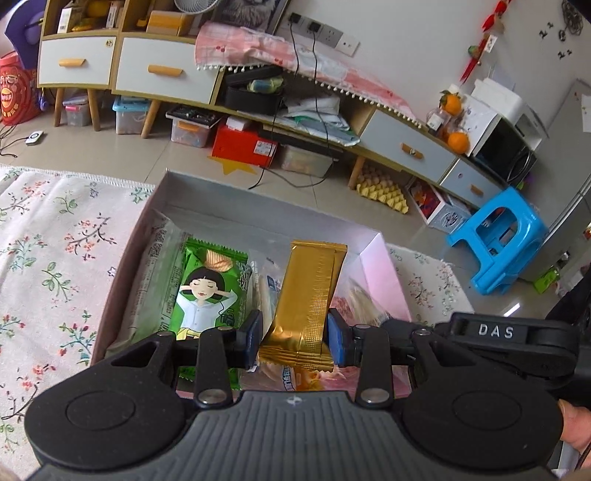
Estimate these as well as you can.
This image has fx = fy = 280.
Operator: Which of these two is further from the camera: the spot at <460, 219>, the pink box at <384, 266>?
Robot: the spot at <460, 219>
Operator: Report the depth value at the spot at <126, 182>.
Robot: 26.2 cm
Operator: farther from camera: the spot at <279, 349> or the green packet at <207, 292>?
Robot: the green packet at <207, 292>
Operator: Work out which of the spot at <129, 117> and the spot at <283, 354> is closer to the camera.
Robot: the spot at <283, 354>
